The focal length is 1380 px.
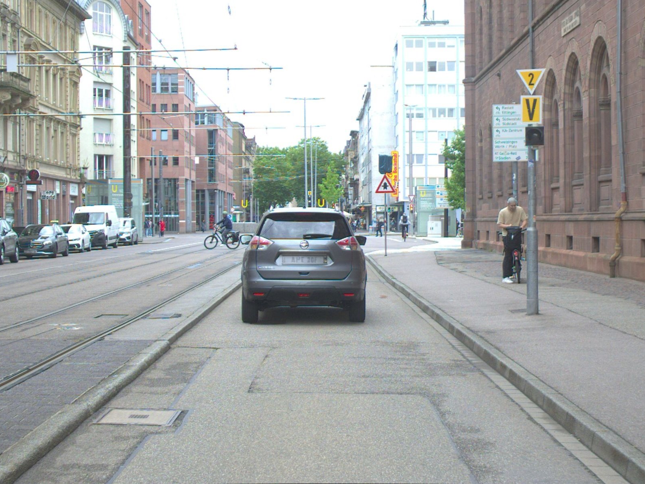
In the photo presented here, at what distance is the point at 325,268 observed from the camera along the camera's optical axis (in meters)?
19.1

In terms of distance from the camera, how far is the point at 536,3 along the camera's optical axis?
150ft

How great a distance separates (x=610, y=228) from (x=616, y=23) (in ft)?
15.6

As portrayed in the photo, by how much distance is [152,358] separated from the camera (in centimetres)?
1436

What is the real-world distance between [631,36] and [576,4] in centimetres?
715

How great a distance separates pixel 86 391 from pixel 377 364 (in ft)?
13.5

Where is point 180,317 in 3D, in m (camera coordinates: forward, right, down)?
(20.44, -2.10, 1.11)

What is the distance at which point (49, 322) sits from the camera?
1977 centimetres

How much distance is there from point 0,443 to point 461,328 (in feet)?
35.1

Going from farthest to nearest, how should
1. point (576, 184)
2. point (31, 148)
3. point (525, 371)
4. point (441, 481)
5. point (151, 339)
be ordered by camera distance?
point (31, 148) → point (576, 184) → point (151, 339) → point (525, 371) → point (441, 481)

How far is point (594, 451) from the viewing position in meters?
9.29

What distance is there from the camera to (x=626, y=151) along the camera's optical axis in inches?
1237

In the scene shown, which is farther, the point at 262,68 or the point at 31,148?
the point at 31,148

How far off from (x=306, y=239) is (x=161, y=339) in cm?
333

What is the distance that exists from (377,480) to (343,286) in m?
11.0

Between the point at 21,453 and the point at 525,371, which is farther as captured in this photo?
the point at 525,371

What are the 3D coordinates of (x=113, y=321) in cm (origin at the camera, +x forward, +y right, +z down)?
(1947, -294, 111)

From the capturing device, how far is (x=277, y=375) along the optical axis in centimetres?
1352

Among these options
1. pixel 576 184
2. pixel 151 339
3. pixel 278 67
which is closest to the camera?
pixel 151 339

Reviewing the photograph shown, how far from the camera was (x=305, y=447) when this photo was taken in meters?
9.29

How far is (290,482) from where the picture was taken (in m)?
8.10

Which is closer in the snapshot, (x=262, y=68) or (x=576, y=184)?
(x=576, y=184)

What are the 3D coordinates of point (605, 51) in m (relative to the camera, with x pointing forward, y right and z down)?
(33.77, 6.92, -4.62)
